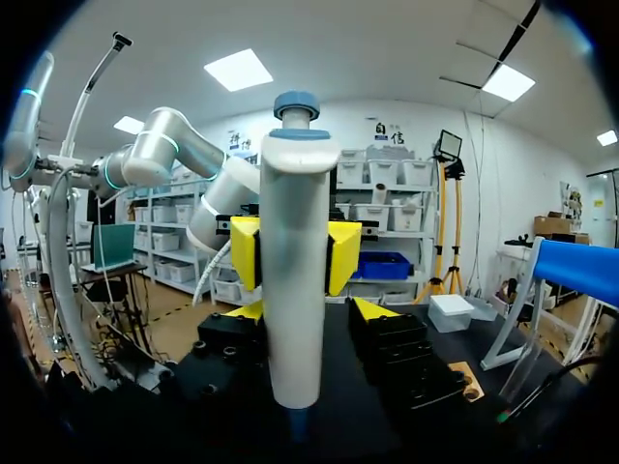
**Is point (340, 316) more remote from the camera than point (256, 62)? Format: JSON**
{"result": false}

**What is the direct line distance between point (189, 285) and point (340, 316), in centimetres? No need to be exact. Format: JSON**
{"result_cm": 252}

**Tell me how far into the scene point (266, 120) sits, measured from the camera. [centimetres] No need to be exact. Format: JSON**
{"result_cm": 252}

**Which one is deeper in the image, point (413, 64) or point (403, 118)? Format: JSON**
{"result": "point (403, 118)"}

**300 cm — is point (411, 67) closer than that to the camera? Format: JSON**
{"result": true}

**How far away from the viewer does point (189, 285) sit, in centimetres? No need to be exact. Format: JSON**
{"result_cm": 229}

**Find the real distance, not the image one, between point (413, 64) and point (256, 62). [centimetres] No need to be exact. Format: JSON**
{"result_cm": 158}

